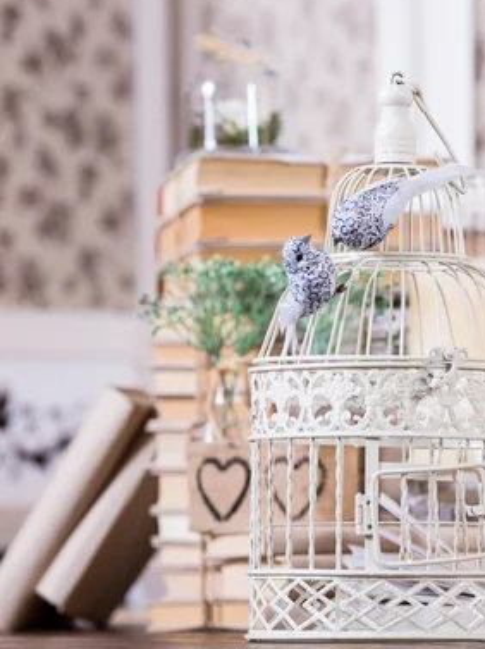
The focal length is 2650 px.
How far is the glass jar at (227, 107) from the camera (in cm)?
321.4
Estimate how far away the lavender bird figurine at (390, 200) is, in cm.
217.2
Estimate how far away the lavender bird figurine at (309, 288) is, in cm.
215.3
